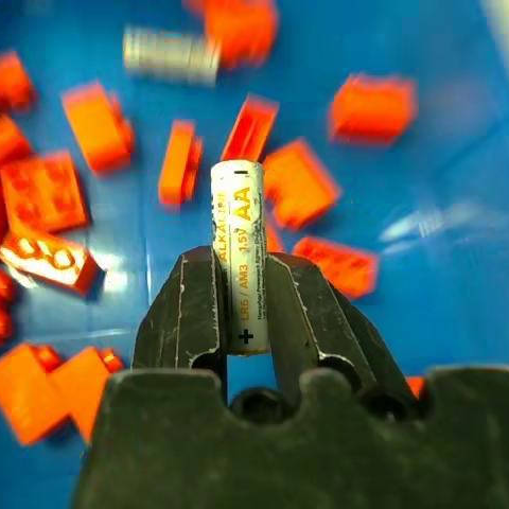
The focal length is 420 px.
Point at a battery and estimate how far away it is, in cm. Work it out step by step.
Position in the image: (240, 239)
Edge pixels: (235, 160), (245, 355)
Apparent size = √((245 − 235)² + (355 − 160)²) = 195 px
True size ≈ 4.8 cm
Distance from the camera = focal length × true size ÷ apparent size = 420 × 4.8 ÷ 195 = 10.3 cm
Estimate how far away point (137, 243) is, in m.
0.18
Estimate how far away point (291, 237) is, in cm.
18.0
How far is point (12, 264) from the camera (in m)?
0.16
